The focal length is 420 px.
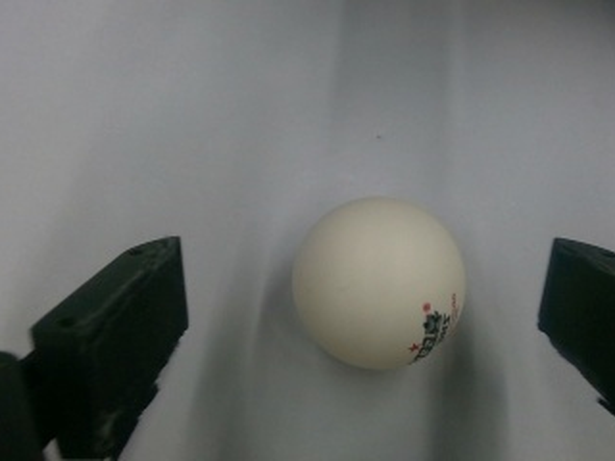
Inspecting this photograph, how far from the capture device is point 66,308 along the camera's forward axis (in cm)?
6.6

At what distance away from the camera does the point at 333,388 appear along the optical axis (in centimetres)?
11.2

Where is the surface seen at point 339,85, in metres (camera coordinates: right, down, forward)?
(0.012, -0.054, 0.156)

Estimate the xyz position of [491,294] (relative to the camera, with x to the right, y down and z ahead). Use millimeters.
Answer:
(55, 19, 122)

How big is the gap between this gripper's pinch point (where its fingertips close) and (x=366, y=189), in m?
0.033

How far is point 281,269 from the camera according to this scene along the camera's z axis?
12.7cm

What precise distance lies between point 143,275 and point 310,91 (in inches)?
4.11

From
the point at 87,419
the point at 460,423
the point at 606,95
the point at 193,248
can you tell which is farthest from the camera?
the point at 606,95

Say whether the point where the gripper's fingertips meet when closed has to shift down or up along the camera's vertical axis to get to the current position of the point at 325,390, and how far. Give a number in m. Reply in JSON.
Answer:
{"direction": "down", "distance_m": 0.036}

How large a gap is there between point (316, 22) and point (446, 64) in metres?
0.056

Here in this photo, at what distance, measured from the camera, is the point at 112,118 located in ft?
0.496

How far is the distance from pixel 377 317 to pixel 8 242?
0.117 meters

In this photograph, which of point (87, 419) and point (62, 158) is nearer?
point (87, 419)

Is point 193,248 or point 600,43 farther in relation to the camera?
point 600,43

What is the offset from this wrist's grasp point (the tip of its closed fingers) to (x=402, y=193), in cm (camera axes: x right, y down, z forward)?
(1.6, -2.0, 2.3)

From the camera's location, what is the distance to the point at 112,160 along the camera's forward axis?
14.4cm

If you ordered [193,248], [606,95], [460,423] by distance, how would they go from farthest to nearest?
[606,95] > [193,248] > [460,423]

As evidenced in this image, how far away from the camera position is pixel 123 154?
14.5 centimetres

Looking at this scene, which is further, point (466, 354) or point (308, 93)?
point (308, 93)

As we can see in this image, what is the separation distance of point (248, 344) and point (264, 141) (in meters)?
0.069

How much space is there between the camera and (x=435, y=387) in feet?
0.366

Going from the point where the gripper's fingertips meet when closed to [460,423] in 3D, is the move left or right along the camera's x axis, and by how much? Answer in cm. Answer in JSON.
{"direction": "right", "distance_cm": 2.5}

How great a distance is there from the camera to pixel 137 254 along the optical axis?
83 mm

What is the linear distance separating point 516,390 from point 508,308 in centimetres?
2.3

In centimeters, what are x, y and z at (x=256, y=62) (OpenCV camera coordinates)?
(-1.9, -6.5, 16.1)

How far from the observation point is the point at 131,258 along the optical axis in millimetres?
81

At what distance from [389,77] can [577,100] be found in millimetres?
71
